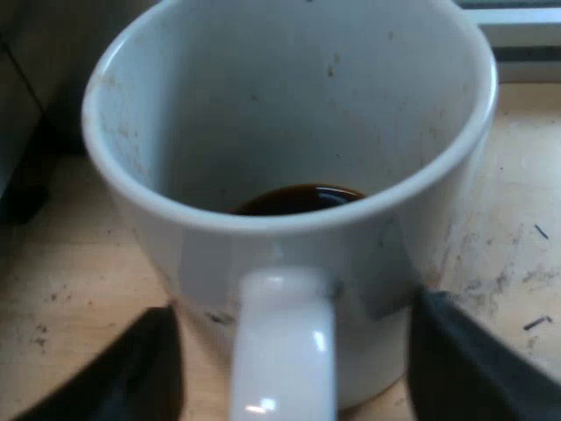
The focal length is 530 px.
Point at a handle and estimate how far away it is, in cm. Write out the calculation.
Pixel: (283, 376)
Endpoints: (235, 343), (333, 344)
Size in pixels = sqrt((333 - 235)^2 + (344 - 343)^2) = 98 px
Physical size: about 1.7 cm
Depth = focal length * physical size / size in pixels = 530 * 1.7 / 98 = 9.2 cm
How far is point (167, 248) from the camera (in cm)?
10.4
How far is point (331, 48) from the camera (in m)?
0.144
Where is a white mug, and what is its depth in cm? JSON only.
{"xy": [221, 103], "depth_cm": 15.1}
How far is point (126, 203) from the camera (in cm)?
9.9
